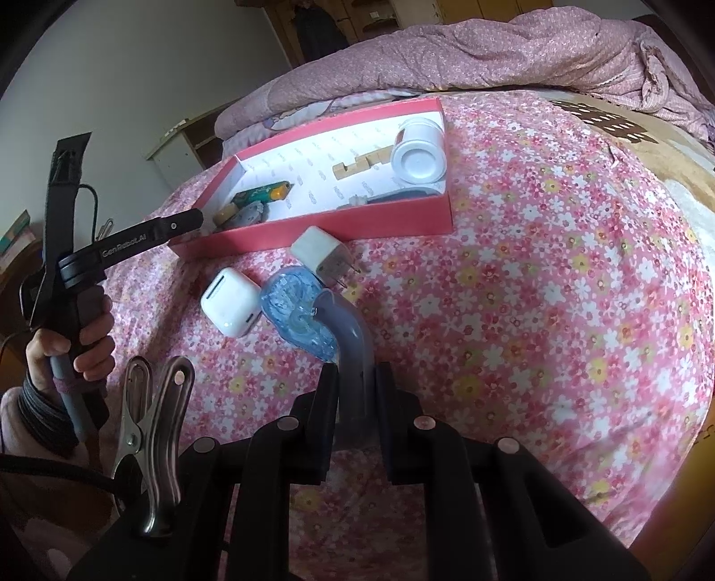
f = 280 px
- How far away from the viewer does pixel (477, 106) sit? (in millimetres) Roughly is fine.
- 331 millimeters.
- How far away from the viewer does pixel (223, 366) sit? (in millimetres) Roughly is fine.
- 172 millimeters.
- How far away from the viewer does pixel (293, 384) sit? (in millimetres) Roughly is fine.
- 148 millimeters.
